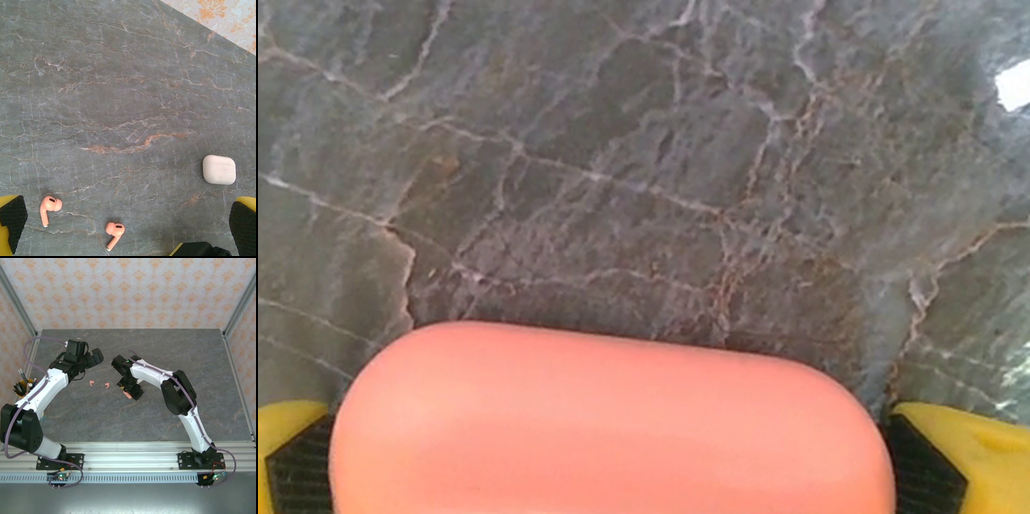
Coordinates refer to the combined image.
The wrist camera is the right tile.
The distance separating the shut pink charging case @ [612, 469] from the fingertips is 22 millimetres.
